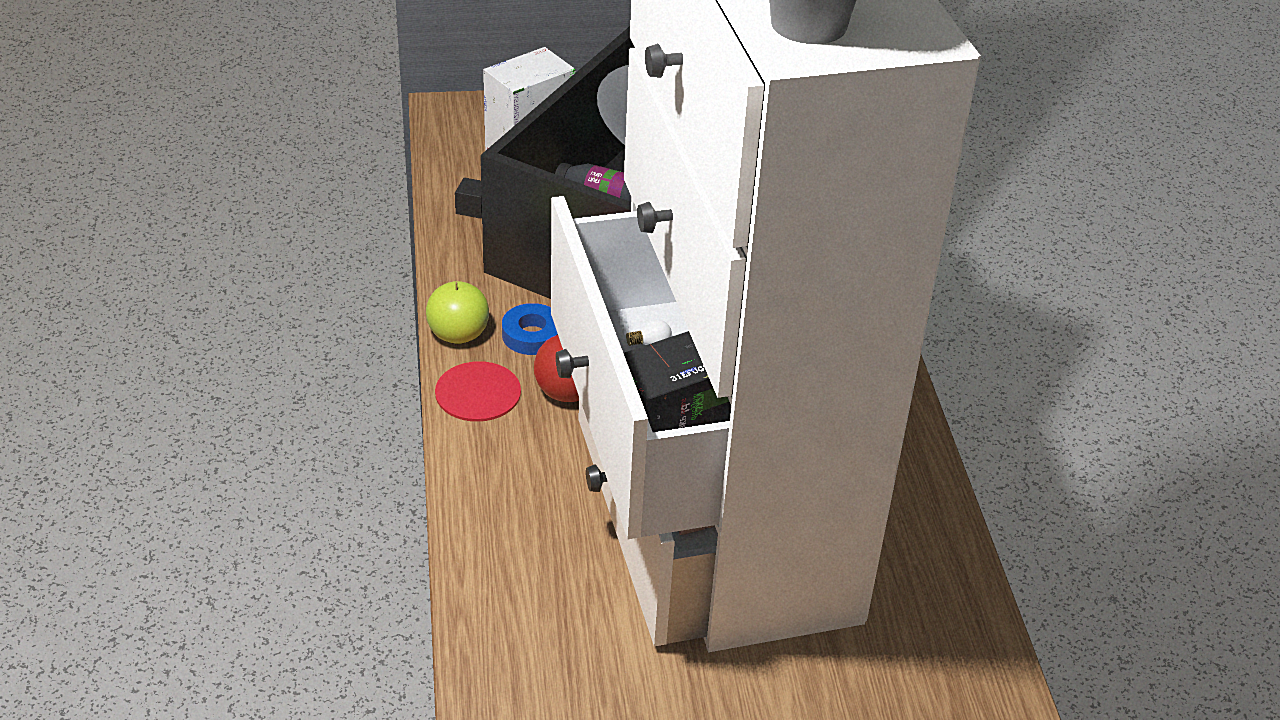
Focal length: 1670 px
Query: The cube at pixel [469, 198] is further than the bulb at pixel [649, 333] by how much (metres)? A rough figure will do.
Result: 0.4
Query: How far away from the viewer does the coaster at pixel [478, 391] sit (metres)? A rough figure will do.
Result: 1.8
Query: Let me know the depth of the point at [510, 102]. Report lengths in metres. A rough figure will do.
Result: 2.0
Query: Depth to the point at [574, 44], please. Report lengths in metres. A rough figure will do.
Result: 2.3
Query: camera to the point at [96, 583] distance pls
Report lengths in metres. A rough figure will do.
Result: 2.8
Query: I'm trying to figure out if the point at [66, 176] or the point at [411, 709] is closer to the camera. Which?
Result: point at [411, 709]
